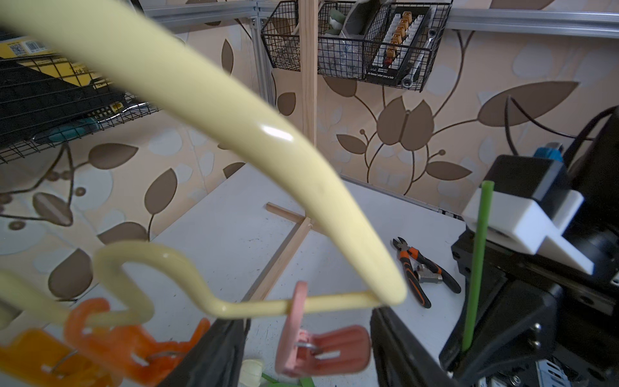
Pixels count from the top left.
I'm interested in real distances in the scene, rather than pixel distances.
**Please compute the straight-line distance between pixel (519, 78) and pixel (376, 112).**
About 30.2 cm.

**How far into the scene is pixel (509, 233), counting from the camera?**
About 11.8 cm.

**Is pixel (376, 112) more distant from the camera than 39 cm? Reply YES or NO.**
YES.

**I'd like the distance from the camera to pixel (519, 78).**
About 44.9 cm.

